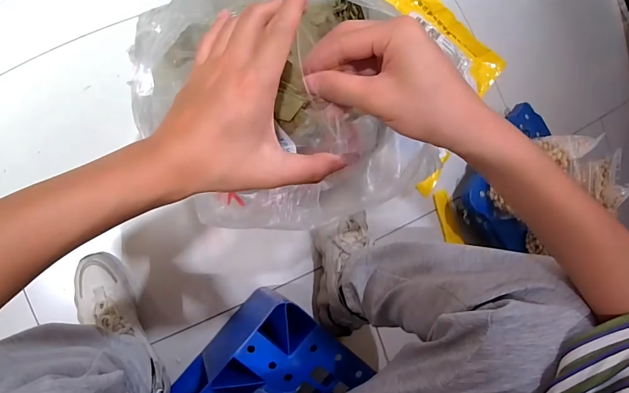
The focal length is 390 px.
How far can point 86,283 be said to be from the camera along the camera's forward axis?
0.528m

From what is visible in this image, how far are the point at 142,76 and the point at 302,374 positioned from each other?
18.59 inches

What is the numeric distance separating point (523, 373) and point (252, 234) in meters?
0.515

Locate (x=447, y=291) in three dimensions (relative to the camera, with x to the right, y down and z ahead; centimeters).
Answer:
(14.4, 9.9, 39.3)

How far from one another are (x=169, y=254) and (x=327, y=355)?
31.7 centimetres

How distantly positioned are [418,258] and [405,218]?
31.4 centimetres

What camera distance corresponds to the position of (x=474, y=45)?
86.2 cm

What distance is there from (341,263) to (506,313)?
0.350 metres

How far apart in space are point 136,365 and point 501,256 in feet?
1.553

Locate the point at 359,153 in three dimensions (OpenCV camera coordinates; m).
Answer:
(0.068, -0.065, 0.583)

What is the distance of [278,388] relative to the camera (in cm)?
53.2

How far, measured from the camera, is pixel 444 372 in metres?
0.330

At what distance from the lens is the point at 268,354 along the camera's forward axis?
0.534 metres

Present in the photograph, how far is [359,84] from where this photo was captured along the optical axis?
24.0 cm

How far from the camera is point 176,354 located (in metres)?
0.624

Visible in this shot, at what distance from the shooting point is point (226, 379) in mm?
508

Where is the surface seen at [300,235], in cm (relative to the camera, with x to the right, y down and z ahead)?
(-2.5, 7.1, 71.1)

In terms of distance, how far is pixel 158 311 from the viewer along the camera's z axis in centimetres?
61.5
